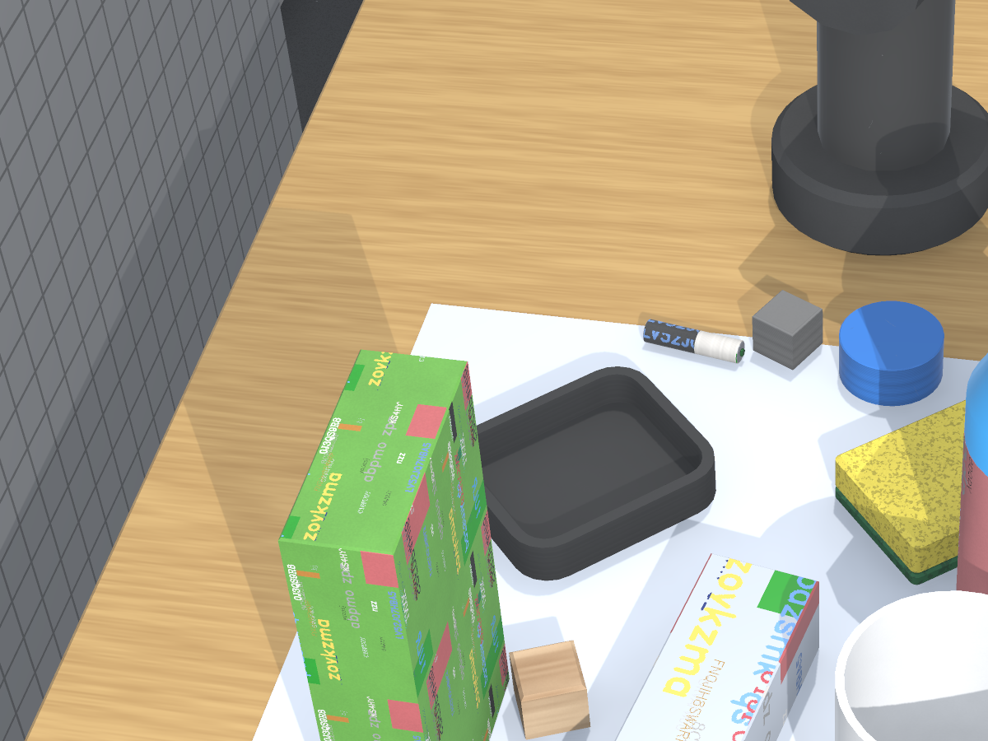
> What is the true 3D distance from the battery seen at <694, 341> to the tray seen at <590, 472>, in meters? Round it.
About 0.09 metres
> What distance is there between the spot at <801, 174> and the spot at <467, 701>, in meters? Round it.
About 0.34 metres
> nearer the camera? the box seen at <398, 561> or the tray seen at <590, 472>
The box
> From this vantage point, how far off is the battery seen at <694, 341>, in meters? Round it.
About 1.11 metres
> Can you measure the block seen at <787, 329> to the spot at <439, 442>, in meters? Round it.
About 0.28 metres
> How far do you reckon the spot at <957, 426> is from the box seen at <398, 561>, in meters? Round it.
About 0.31 metres
